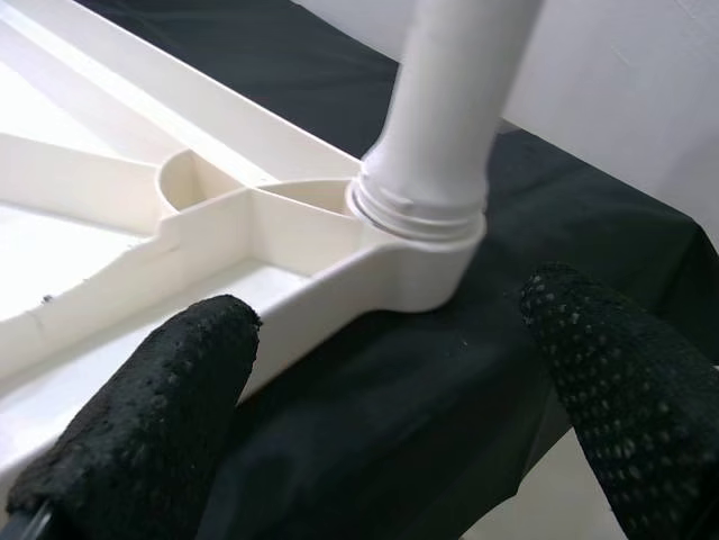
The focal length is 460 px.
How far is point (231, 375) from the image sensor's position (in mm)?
84

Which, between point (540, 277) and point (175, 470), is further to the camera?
point (540, 277)

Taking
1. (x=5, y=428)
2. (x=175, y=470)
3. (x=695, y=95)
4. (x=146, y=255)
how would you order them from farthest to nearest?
1. (x=695, y=95)
2. (x=146, y=255)
3. (x=5, y=428)
4. (x=175, y=470)

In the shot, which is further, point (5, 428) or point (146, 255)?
point (146, 255)

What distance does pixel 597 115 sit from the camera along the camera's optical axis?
1.406 ft

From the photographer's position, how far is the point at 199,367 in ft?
0.23

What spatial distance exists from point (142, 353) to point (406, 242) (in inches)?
3.94

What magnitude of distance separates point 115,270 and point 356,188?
0.267 feet

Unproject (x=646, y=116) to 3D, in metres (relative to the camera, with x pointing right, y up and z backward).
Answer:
(0.251, 0.135, -0.403)

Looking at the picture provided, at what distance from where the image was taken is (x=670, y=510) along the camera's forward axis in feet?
0.19

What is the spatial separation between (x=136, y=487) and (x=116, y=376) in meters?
0.02

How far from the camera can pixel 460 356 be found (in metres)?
0.16

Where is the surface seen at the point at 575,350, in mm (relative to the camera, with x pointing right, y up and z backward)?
(36, -14, -78)

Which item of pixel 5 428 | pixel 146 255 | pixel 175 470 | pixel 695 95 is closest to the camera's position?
pixel 175 470

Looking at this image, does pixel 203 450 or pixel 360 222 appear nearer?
pixel 203 450

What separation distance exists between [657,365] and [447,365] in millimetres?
96

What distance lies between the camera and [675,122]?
0.39m

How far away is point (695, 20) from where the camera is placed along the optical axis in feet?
1.18

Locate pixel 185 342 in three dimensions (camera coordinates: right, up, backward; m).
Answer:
(-0.028, -0.012, -0.071)

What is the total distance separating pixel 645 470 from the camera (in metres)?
0.06

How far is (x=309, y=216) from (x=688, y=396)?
121mm

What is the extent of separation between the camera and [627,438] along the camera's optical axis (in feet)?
0.22
